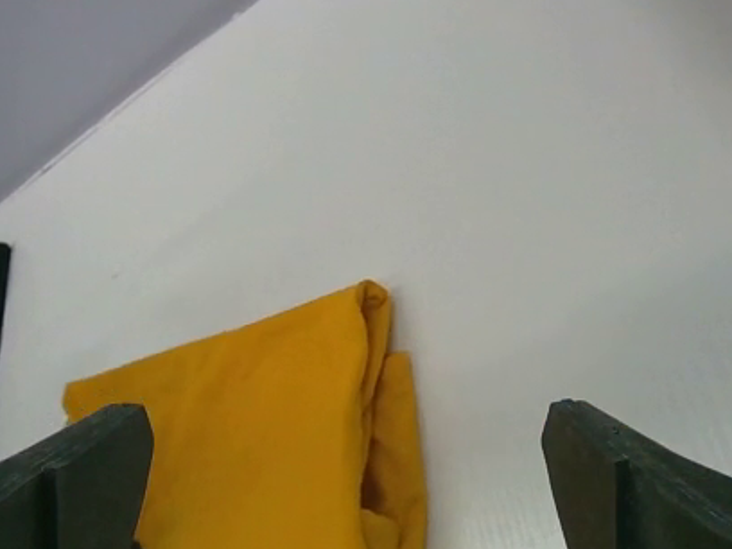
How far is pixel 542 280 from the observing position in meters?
0.340

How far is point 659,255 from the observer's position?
1.020 feet

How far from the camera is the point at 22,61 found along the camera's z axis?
2.019 ft

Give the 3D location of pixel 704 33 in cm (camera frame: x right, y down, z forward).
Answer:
(16.0, -11.4, 33.9)

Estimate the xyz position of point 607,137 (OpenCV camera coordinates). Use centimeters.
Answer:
(11.8, -6.7, 34.9)

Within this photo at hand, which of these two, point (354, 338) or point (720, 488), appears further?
point (354, 338)

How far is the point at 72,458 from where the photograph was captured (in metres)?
0.110

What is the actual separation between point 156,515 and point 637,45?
1.236 ft

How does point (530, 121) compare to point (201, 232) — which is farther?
point (201, 232)

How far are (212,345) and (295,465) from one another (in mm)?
118

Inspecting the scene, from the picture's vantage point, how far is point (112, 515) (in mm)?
124

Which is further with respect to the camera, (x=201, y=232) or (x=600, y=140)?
(x=201, y=232)

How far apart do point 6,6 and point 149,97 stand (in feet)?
0.413

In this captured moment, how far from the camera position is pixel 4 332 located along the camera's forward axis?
0.647 meters

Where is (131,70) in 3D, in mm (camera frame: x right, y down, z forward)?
(-208, -180, 641)

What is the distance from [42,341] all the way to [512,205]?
0.432 metres

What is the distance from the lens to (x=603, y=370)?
0.306 meters

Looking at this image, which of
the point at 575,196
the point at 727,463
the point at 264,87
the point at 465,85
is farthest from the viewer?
the point at 264,87

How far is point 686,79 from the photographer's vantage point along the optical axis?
13.20 inches

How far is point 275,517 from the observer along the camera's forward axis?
0.362 m

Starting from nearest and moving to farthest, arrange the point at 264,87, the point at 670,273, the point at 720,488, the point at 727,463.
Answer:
the point at 720,488
the point at 727,463
the point at 670,273
the point at 264,87

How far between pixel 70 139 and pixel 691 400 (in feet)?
2.030

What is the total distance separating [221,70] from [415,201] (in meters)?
0.256
